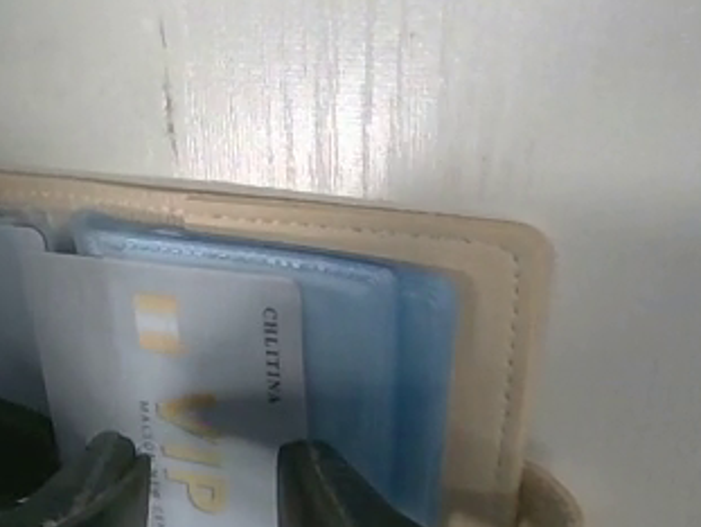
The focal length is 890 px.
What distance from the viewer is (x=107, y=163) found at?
0.156 m

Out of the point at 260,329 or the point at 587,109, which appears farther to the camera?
the point at 260,329

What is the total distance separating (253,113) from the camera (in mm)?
143

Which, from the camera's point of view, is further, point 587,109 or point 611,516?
point 611,516

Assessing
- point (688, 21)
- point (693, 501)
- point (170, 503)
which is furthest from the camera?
point (170, 503)

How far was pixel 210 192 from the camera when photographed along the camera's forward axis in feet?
0.495

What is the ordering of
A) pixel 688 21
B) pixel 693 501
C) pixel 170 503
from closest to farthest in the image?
pixel 688 21
pixel 693 501
pixel 170 503

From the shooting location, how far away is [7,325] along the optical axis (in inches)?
6.75

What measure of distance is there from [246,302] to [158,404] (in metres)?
0.030

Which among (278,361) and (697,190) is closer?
(697,190)

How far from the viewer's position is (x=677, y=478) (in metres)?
0.140

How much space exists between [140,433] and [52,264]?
0.120 feet

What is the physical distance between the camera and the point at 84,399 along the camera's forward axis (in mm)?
168

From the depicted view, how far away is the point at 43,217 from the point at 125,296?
0.022 m

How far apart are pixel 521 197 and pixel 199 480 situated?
3.19 inches

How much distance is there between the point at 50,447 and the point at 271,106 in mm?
81

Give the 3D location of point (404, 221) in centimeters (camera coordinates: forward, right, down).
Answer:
(13.9, 0.8, -0.6)

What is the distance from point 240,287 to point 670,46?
0.072m

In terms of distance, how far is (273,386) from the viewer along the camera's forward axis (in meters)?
0.153

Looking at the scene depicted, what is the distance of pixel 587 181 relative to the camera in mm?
129

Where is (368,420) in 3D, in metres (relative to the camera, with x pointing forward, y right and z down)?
(0.149, 0.003, 0.026)

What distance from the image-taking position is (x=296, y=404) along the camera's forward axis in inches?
6.01

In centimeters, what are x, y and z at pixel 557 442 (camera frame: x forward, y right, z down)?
(14.5, 3.3, 2.9)
